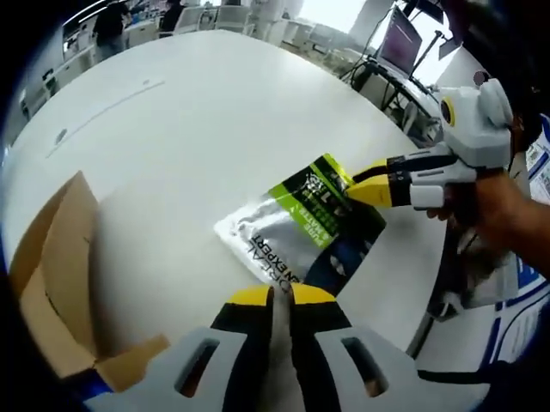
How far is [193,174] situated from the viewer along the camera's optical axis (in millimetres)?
165

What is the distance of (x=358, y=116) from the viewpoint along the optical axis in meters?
0.331

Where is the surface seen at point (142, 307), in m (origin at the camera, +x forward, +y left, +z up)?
(0.097, 0.114, -0.084)

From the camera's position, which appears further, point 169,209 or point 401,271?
point 401,271

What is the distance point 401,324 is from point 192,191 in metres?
0.279

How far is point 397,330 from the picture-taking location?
5.60 inches

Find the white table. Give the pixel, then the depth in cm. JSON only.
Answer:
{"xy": [190, 120], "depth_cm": 19.8}

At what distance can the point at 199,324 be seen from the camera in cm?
10.8

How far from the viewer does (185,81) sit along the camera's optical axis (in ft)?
0.792

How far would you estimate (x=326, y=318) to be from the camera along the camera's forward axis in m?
0.063

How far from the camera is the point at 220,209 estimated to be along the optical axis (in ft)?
0.518

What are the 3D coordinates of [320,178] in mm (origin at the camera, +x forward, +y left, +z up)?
(203, -45, 30)

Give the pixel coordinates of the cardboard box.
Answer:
(53,283)

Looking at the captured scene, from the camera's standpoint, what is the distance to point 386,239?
0.195 metres

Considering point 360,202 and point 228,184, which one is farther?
point 360,202

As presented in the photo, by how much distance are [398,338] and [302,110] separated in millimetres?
360

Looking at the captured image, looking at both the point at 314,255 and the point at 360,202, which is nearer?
the point at 314,255

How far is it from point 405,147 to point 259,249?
406 mm

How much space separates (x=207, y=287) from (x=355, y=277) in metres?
0.139
